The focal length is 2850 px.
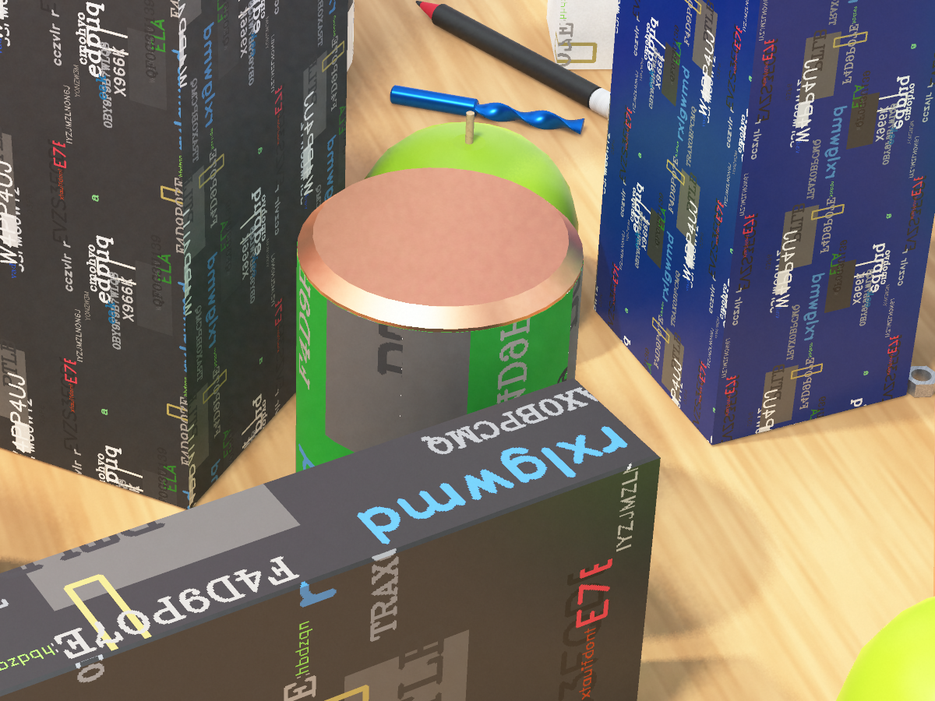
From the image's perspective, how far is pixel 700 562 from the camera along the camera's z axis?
80.3 centimetres

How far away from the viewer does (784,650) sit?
30.44 inches

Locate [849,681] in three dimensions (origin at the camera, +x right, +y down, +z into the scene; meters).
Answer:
(0.092, 0.080, 0.686)

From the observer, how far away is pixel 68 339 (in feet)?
2.616

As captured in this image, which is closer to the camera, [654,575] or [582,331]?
[654,575]

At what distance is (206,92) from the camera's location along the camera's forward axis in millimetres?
747

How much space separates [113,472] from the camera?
0.817 meters

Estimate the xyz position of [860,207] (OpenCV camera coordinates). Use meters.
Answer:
(0.113, -0.041, 0.819)

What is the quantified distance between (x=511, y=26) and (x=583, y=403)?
38.0 cm

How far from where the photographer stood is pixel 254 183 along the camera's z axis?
791mm

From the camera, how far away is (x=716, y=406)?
83.9cm

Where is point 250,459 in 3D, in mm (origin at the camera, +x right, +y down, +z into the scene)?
(-63, 32, 834)

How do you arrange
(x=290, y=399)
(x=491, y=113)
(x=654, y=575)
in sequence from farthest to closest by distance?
(x=491, y=113) → (x=290, y=399) → (x=654, y=575)

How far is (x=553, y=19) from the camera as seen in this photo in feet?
3.400

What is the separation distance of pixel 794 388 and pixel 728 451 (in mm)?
27

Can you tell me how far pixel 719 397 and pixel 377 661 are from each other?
204mm

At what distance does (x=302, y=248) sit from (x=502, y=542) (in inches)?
4.22

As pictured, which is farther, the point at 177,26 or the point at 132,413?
the point at 132,413

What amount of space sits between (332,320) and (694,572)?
0.475ft

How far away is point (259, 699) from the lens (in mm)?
651

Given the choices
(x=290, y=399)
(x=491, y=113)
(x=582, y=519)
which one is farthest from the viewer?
(x=491, y=113)

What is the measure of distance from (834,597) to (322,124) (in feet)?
0.653

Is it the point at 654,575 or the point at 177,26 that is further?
the point at 654,575
